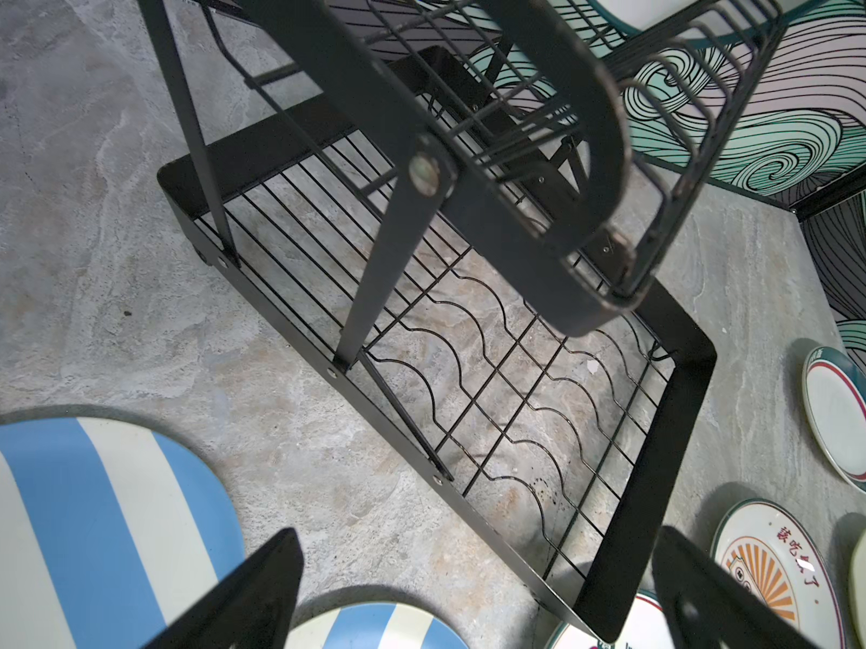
the dish rack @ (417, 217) left or right of hand - Left.
the dish rack above/below tool axis (wrist cam) - 70 mm up.
tool tip to the dish rack along axis - 33 mm.
